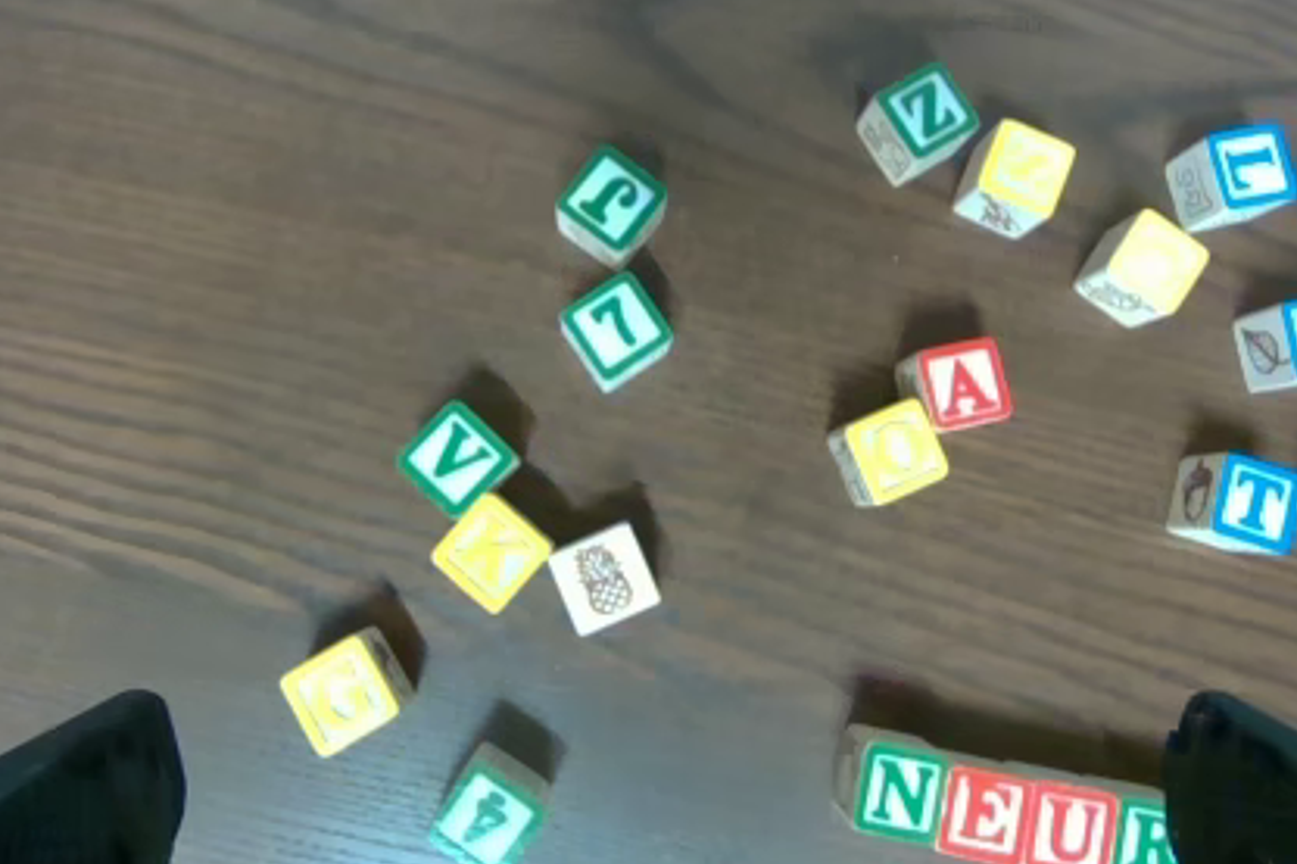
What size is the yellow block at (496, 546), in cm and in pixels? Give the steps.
Real span ≈ 3.0 cm
Edge pixels: (462, 585), (522, 518)
Span in pixels = √((522 - 462)² + (585 - 518)²) = 90 px
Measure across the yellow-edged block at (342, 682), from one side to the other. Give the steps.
Real span ≈ 3.0 cm
Edge pixels: (325, 652), (370, 731)
Span in pixels = √((370 - 325)² + (731 - 652)²) = 91 px
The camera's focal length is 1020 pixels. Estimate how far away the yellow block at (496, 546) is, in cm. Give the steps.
Distance = focal length · real span / span in pixels = 1020 · 3.0 / 90 = 34.0 cm
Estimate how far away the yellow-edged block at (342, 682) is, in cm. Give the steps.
Distance = focal length · real span / span in pixels = 1020 · 3.0 / 91 = 33.6 cm
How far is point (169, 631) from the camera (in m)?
0.363
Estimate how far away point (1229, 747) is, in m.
0.082
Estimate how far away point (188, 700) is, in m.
0.360
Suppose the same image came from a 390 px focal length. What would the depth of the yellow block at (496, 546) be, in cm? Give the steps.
Distance = focal length · real span / span in pixels = 390 · 3.0 / 90 = 13.0 cm
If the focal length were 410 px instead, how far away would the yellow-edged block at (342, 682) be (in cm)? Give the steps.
Distance = focal length · real span / span in pixels = 410 · 3.0 / 91 = 13.5 cm
